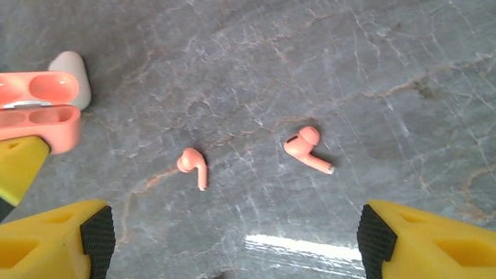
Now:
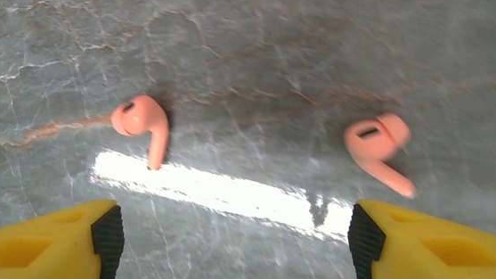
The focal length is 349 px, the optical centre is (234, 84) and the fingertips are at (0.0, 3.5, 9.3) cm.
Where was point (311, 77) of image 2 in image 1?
[266, 116]
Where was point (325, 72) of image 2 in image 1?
[272, 112]
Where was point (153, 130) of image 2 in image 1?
[197, 166]
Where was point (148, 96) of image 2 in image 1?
[191, 148]
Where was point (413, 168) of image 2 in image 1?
[335, 156]
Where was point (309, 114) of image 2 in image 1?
[271, 138]
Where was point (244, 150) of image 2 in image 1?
[245, 167]
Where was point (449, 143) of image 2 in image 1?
[350, 136]
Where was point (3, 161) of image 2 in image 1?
[137, 203]
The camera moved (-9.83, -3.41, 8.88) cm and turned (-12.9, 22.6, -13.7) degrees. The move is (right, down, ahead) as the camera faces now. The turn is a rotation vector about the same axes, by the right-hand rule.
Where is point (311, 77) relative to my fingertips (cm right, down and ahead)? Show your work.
Same point in image 1: (266, 116)
Lens distortion: small
Corrected for the turn = (266, 116) rotated by (12.9, -22.6, 13.7) degrees = (126, 26)
Disparity in x = 126 - 311 = -185 px
Pixels from centre = 126 - 234 = -108 px
Depth = (focal length * move right - pixels from centre * move ahead) / disparity = (349 * (-9.83) - (-108) * 8.88) / (-185) = (-3430.67 - (-959.04)) / (-185) = -2471.63 / (-185) = 13.4 cm
Right of the camera = (x - centre x) * depth / focal length = (311 - 234) * 13.4 / 349 = 3.0 cm
Down from the camera = (y - centre y) * depth / focal length = (77 - 84) * 13.4 / 349 = -0.3 cm
From the fingertips = (right, down, depth) - fingertips = (3.0, -0.3, 13.4) - (0.0, 3.5, 9.3) = (3.0, -3.8, 4.1) cm
Between the fingers? no
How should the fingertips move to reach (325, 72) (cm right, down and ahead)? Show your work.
Same point in image 1: (272, 112)
Lens distortion: small
Corrected for the turn = (272, 112) rotated by (12.9, -22.6, 13.7) degrees = (134, 24)
Disparity in x = 134 - 325 = -191 px
Pixels from centre = 134 - 234 = -100 px
Depth = (focal length * move right - pixels from centre * move ahead) / disparity = (349 * (-9.83) - (-100) * 8.88) / (-191) = (-3430.67 - (-888)) / (-191) = -2542.67 / (-191) = 13.3 cm
Right of the camera = (x - centre x) * depth / focal length = (325 - 234) * 13.3 / 349 = 3.5 cm
Down from the camera = (y - centre y) * depth / focal length = (72 - 84) * 13.3 / 349 = -0.5 cm
From the fingertips = (right, down, depth) - fingertips = (3.5, -0.5, 13.3) - (0.0, 3.5, 9.3) = (3.5, -4.0, 4.0) cm
Between the fingers? no
